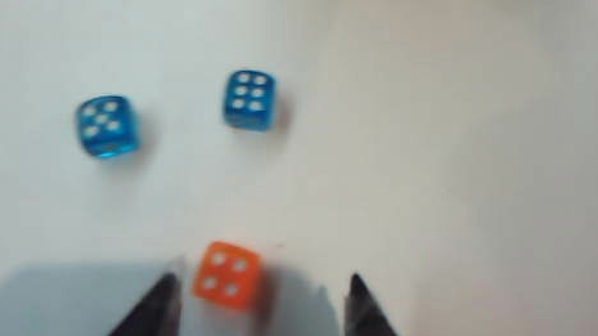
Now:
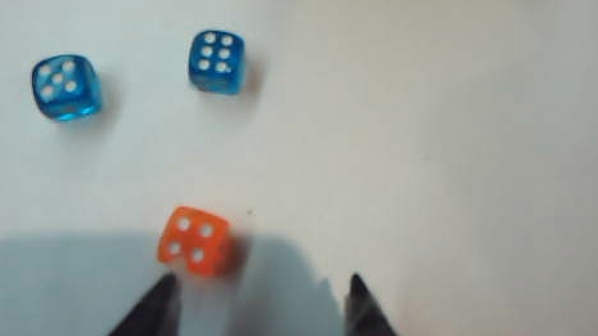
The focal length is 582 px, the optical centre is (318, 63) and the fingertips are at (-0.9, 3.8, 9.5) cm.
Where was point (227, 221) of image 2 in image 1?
[259, 254]
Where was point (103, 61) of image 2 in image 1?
[142, 101]
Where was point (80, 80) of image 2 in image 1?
[121, 120]
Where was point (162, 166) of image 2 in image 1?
[197, 202]
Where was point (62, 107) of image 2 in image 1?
[103, 145]
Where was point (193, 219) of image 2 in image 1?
[227, 253]
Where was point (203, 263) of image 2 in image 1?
[236, 296]
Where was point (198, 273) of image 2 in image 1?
[231, 306]
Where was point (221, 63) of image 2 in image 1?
[255, 102]
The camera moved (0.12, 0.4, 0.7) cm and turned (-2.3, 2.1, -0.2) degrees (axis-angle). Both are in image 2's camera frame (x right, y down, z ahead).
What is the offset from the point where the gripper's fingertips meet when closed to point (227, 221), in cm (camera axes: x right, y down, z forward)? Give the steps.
In image 1: (259, 254)
Lens distortion: small, but the shift is too small to rely on once the turn is undone
Depth ≈ 13.1 cm
Right of the camera = (x - centre x) × depth / focal length = (227 - 318) × 13.1 / 582 = -2.0 cm
Down from the camera = (y - centre y) × depth / focal length = (221 - 63) × 13.1 / 582 = 3.6 cm
Offset = (right, down, depth) - fingertips = (-2.0, 3.6, 13.1) - (-0.9, 3.8, 9.5) = (-1.1, -0.2, 3.6) cm
Between the fingers? no
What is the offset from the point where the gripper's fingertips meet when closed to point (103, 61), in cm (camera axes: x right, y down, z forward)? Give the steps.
In image 1: (142, 101)
Lens distortion: small, but the shift is too small to rely on once the turn is undone
Depth ≈ 14.4 cm
Right of the camera = (x - centre x) × depth / focal length = (103 - 318) × 14.4 / 582 = -5.3 cm
Down from the camera = (y - centre y) × depth / focal length = (61 - 63) × 14.4 / 582 = 0.0 cm
Offset = (right, down, depth) - fingertips = (-5.3, 0.0, 14.4) - (-0.9, 3.8, 9.5) = (-4.4, -3.8, 4.9) cm
Between the fingers? no
